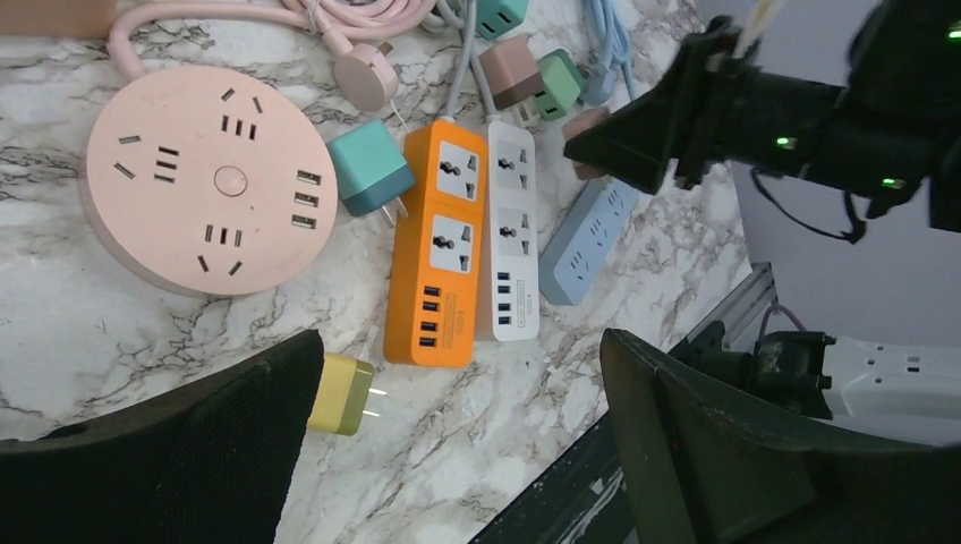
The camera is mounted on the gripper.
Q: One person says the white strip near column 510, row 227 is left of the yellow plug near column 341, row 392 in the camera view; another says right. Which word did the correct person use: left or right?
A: Right.
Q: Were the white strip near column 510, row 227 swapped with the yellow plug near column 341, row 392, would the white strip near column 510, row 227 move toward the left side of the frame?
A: Yes.
